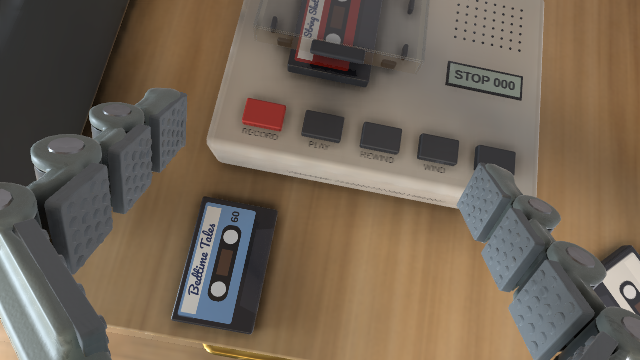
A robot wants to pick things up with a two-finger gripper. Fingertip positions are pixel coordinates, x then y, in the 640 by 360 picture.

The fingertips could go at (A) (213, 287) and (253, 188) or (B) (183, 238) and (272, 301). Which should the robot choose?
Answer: B

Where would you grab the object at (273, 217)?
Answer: [[176, 253], [279, 272]]

